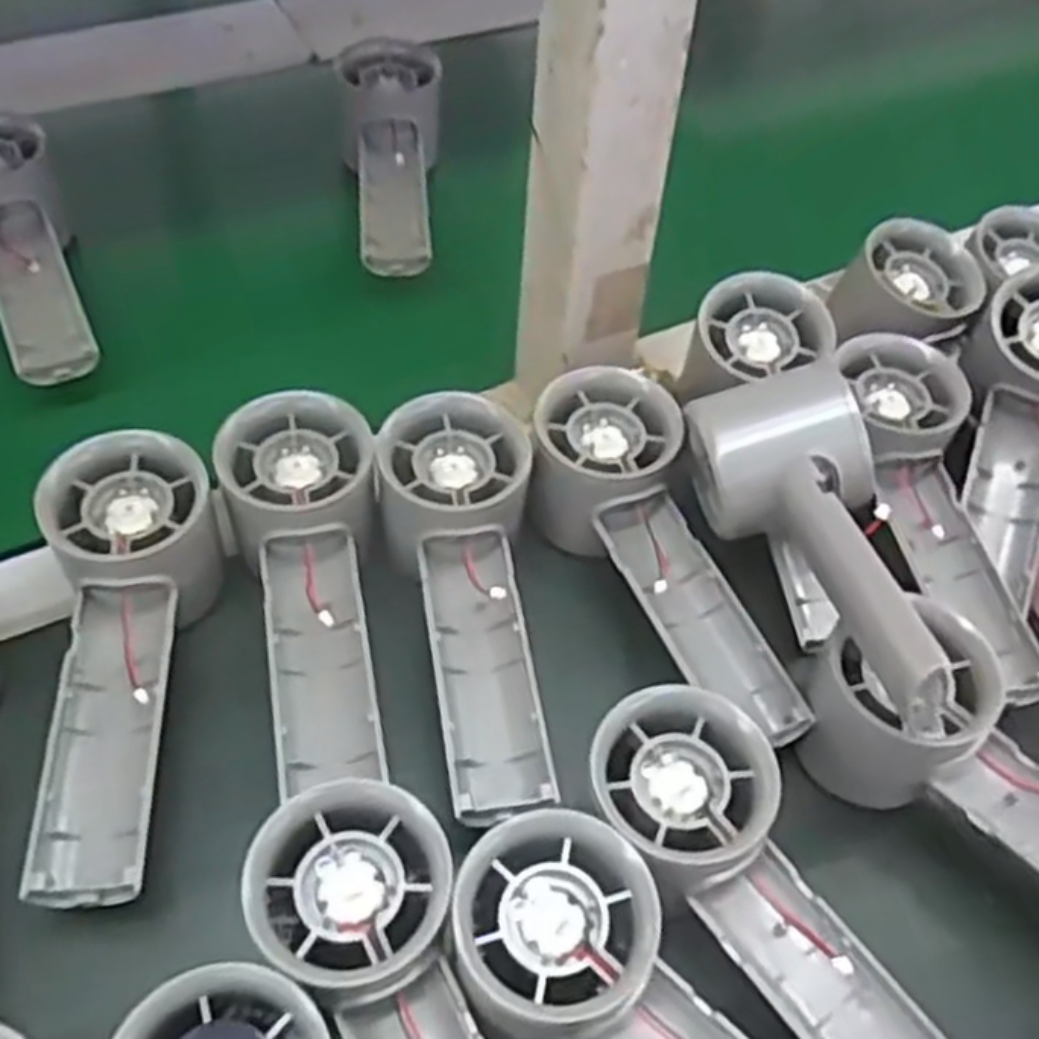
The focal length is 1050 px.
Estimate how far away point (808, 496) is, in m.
0.337
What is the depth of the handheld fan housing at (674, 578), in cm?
41.1
